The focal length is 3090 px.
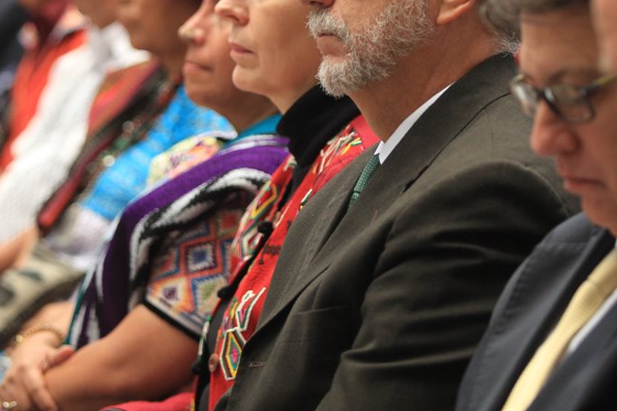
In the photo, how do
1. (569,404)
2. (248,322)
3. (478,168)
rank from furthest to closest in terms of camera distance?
(248,322), (478,168), (569,404)

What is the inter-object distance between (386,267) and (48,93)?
536 cm

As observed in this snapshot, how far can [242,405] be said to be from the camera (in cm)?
493

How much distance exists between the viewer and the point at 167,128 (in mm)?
7889

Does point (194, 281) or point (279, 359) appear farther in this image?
point (194, 281)

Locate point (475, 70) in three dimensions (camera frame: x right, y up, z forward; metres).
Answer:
(0.27, 0.22, 4.99)

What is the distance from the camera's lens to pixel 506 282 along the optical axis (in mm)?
4329

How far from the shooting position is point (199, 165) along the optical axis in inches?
255

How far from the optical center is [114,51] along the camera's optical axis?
9.28 meters

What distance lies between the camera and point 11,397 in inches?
266

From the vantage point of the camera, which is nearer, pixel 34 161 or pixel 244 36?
pixel 244 36

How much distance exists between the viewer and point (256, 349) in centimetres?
502

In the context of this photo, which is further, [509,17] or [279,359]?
[279,359]

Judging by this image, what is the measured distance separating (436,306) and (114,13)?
15.6 ft

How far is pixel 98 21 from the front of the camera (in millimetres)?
9152

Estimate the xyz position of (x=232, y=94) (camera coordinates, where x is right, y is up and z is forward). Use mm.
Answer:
(-169, 245, 6836)

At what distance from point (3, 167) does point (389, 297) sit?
19.8 feet

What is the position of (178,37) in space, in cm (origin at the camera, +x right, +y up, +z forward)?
(-32, 42, 766)

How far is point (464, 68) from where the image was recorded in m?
5.08

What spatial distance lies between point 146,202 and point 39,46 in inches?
172

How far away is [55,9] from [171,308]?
4381mm

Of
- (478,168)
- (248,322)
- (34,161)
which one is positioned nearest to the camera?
(478,168)

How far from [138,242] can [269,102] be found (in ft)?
1.82
